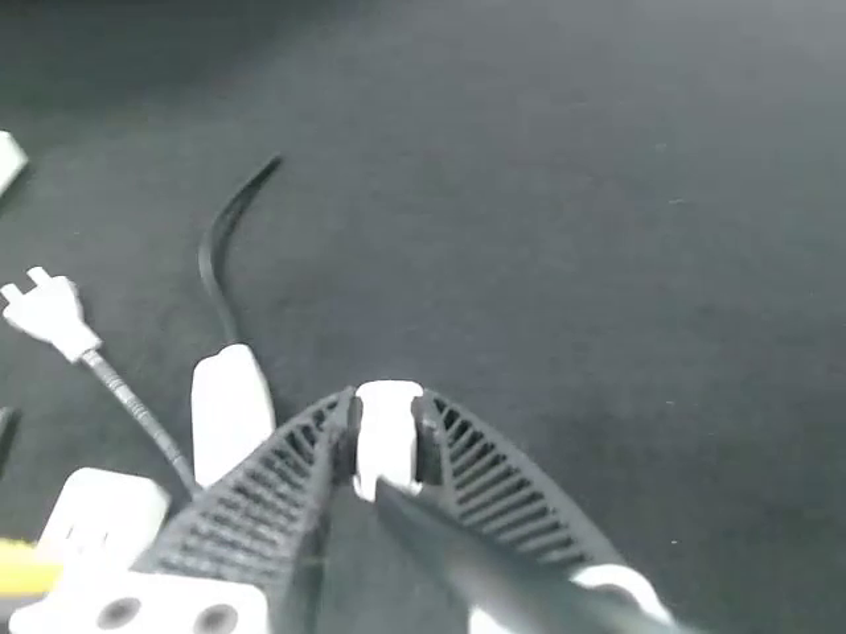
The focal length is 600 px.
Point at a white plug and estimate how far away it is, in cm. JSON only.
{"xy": [387, 420], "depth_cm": 12.0}
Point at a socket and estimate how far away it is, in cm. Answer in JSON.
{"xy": [231, 404], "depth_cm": 20.0}
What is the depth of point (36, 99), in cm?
31.2
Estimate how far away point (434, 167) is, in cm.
27.8
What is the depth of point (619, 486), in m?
0.20
